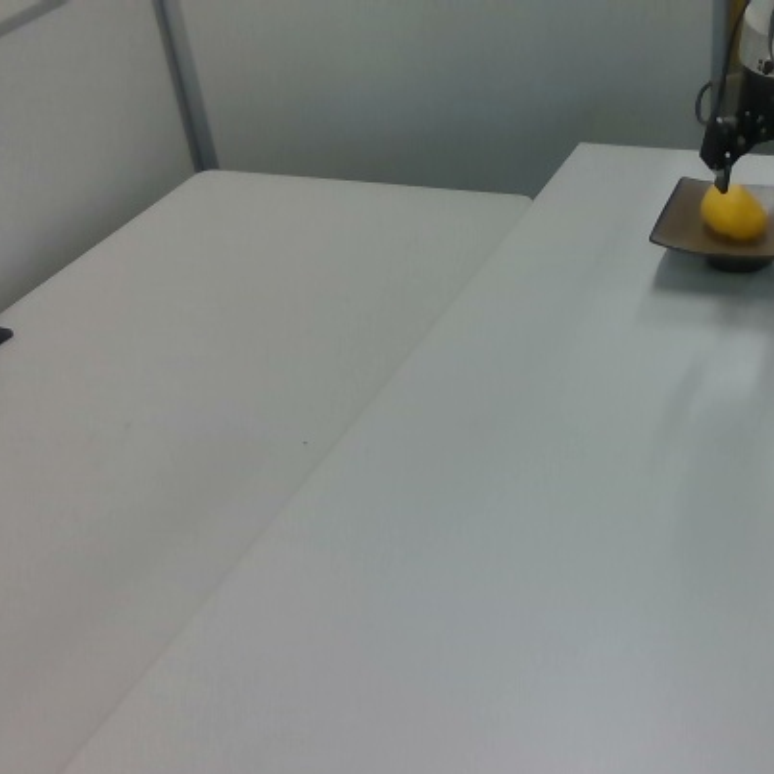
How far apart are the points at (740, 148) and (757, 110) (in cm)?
5.7
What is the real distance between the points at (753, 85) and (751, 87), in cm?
0.4
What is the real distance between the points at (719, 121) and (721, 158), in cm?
5.1
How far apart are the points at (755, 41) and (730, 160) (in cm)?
15.8
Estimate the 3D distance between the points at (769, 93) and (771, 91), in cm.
0.3
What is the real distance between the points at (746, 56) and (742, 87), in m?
0.048
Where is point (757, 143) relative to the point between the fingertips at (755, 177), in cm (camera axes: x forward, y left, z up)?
-6.0, 1.0, 2.7
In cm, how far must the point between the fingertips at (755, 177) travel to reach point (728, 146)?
6.7
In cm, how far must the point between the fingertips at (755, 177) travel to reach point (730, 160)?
7.0
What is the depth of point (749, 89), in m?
1.327
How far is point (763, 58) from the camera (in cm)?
127.9
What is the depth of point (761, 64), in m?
1.286
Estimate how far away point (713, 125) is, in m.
1.367
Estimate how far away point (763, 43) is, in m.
1.266
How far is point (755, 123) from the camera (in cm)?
136.8
